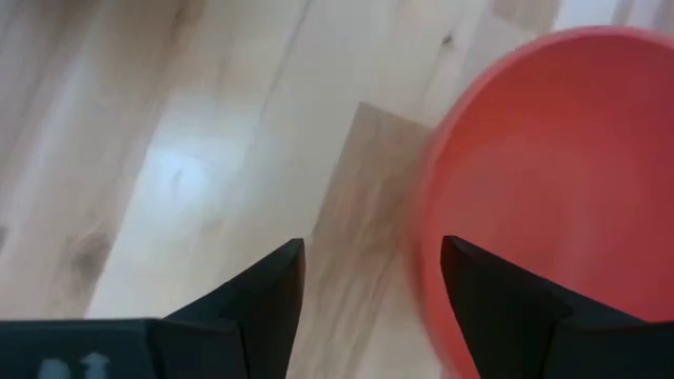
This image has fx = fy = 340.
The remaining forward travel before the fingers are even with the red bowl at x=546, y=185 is 6.7 cm.
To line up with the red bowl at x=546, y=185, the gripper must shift right.
